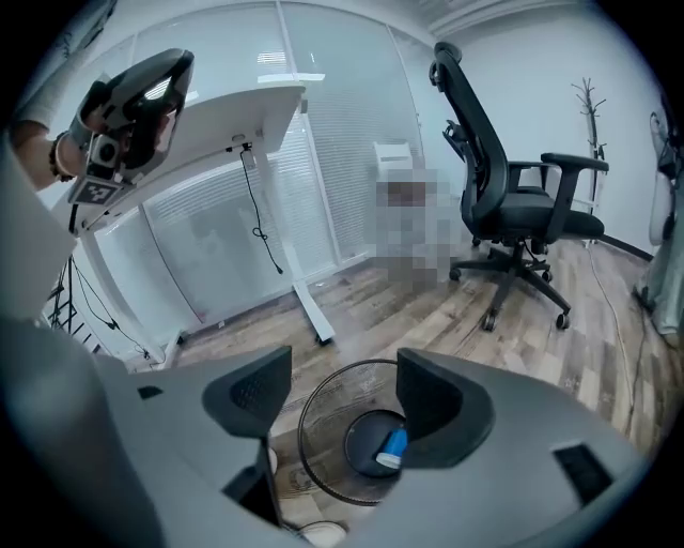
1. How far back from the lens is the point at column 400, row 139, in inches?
42.8 inches.
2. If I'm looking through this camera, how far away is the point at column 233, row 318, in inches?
36.4 inches.
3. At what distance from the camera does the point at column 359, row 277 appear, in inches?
42.0 inches.
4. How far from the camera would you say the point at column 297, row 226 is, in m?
0.999 metres.
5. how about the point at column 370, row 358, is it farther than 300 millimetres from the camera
Yes.
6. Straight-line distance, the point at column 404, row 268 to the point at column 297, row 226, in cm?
75.5 centimetres.
